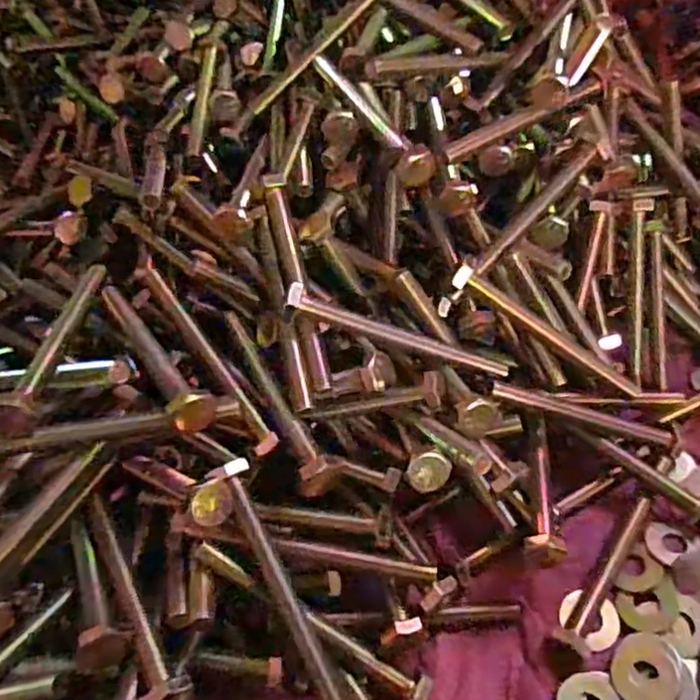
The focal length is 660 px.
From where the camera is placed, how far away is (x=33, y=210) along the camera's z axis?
1.250 feet

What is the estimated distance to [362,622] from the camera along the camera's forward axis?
0.875 feet

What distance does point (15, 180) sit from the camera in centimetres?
43.1

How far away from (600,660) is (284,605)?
0.129 metres

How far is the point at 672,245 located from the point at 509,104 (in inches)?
4.92

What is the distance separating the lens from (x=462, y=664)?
10.54 inches

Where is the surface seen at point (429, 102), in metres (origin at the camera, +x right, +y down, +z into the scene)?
(0.041, -0.128, 0.339)

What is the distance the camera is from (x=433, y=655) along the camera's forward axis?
10.67 inches

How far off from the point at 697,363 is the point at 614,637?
0.162 meters

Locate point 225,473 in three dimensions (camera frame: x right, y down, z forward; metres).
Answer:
(-0.047, 0.046, 0.256)

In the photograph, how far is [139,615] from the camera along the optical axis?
25.0 centimetres

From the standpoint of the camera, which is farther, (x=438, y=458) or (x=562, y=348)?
(x=562, y=348)

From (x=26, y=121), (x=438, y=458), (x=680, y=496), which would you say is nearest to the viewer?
(x=438, y=458)

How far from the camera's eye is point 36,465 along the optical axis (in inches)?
10.97

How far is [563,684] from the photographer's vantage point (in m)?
0.257

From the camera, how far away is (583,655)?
0.264 meters

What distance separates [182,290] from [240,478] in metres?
0.106

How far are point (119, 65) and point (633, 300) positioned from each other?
1.059ft

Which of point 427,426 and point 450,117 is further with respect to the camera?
point 450,117

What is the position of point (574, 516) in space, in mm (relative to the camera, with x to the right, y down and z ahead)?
(104, 77, 302)

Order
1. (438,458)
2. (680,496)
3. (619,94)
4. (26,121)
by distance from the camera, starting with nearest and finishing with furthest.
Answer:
(438,458) < (680,496) < (619,94) < (26,121)

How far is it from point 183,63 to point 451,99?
175 millimetres

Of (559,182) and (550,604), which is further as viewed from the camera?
(559,182)
